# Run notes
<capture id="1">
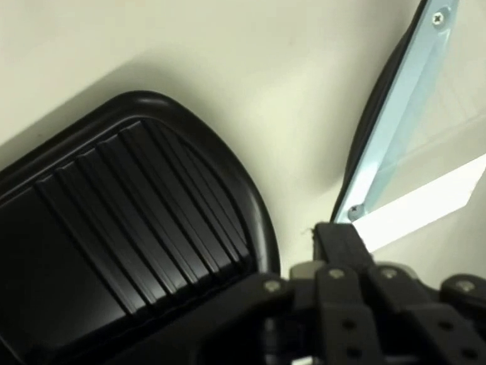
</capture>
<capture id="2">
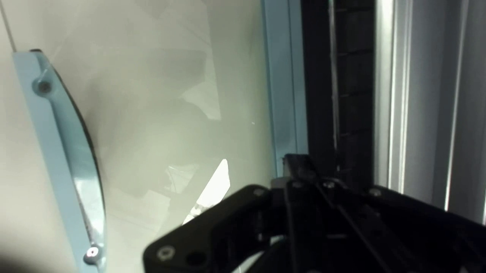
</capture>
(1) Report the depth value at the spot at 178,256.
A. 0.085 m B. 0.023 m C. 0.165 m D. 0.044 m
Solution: A
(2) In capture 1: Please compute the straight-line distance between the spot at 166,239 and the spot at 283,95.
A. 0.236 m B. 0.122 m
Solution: B
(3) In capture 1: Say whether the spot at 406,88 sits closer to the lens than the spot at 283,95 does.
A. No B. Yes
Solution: B
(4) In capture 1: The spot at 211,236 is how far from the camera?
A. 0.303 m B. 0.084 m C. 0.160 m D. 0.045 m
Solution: A
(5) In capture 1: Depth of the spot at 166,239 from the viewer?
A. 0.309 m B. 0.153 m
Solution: A
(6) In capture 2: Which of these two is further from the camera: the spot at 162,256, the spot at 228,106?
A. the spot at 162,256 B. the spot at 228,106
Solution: B
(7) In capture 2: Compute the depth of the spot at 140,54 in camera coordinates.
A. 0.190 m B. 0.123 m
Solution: A
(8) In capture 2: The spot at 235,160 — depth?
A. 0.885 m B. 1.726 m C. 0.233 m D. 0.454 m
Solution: C
